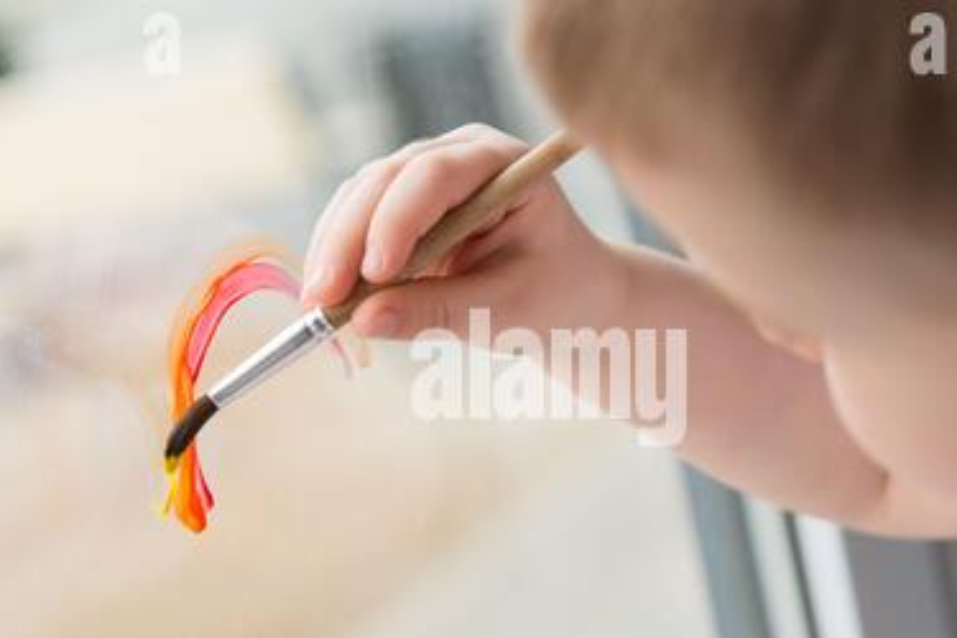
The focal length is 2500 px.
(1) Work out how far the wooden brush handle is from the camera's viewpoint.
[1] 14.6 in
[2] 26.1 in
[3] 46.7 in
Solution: 2
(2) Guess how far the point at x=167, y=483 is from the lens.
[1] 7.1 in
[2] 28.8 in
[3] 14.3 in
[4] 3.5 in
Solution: 2
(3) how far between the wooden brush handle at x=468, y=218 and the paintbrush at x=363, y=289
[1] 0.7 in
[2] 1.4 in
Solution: 2
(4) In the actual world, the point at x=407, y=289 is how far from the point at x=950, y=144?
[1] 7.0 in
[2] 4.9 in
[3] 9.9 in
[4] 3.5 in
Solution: 1
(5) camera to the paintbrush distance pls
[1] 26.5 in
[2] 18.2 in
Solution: 1
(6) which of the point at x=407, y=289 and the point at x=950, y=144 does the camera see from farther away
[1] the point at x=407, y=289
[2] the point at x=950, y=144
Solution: 1
